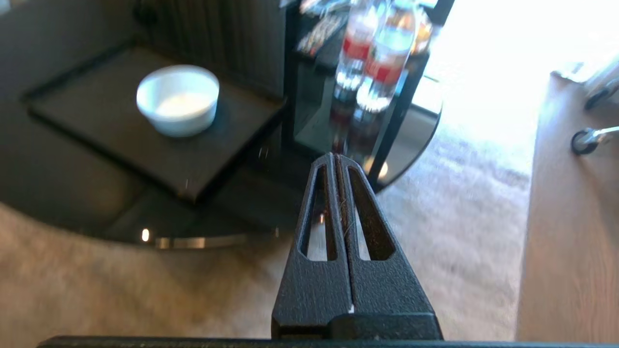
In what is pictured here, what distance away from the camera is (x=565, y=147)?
4.109 feet

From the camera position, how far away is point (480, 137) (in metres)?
1.23

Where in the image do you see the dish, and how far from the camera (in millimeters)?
(177, 100), 526 millimeters

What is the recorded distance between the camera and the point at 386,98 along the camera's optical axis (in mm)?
548

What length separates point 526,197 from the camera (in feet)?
3.48

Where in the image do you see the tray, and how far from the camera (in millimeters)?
[97, 101], 507 millimeters

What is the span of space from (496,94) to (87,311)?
5.588 feet

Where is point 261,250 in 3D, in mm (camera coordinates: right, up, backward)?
(-132, -203, -843)

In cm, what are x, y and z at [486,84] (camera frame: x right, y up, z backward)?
(84.1, 43.4, -146.7)

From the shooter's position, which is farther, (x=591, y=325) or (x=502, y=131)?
(x=502, y=131)

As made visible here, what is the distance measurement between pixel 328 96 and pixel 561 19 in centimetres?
176.1

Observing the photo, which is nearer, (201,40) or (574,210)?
(201,40)

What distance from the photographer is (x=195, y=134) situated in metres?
0.48

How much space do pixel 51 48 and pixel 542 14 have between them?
6.918 ft

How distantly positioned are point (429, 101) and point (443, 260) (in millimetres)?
502

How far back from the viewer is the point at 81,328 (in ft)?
2.30

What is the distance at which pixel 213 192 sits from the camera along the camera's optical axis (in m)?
0.42

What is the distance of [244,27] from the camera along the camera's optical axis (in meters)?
0.71

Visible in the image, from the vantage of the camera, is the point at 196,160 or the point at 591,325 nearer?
the point at 196,160
